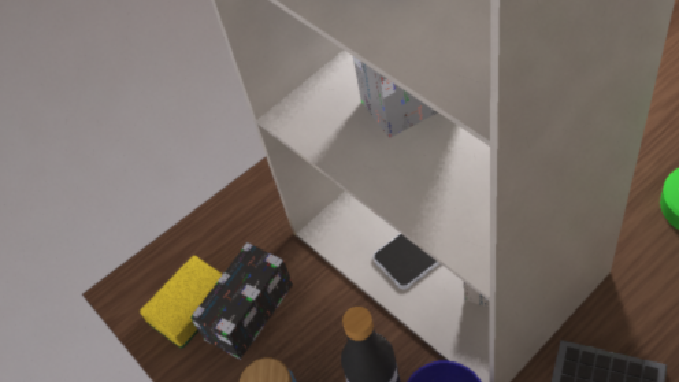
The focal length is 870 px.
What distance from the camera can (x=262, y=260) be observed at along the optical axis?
1.136 m

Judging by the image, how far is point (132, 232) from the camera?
2.412 m

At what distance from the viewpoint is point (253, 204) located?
1.273 m

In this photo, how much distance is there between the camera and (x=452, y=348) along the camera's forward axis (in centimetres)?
109.3

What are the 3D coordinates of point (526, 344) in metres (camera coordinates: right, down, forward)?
(0.222, 0.182, 1.020)

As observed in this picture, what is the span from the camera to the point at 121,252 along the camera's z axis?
2378 mm

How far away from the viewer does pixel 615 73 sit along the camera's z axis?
734 mm

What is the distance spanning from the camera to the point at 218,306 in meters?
1.107

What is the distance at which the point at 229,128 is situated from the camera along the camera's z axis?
257.7 cm

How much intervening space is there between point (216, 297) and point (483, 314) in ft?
1.125

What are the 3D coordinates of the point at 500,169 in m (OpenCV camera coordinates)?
(0.124, -0.017, 0.668)
